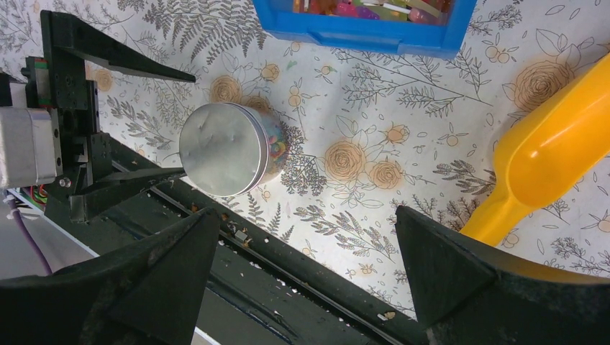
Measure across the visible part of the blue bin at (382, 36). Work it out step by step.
Actual size ≈ 15.0 cm
Endpoints: (264, 29), (466, 29)
Apparent size = 466 − 264 = 202 px
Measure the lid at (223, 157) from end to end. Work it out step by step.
Actual size ≈ 7.9 cm
Endpoints: (223, 103), (223, 195)
Apparent size = 195 − 103 = 92 px
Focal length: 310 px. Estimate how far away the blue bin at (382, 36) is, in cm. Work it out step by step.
Depth = focal length × actual size ÷ apparent size = 310 × 15.0 ÷ 202 = 23.0 cm
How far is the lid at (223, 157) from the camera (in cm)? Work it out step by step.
Depth = focal length × actual size ÷ apparent size = 310 × 7.9 ÷ 92 = 26.6 cm
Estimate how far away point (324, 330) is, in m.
0.333
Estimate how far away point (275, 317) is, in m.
0.350
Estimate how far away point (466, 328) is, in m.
0.083
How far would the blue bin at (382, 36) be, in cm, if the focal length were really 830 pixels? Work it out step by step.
Depth = focal length × actual size ÷ apparent size = 830 × 15.0 ÷ 202 = 61.6 cm
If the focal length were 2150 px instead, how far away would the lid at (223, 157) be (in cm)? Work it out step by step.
Depth = focal length × actual size ÷ apparent size = 2150 × 7.9 ÷ 92 = 184.6 cm
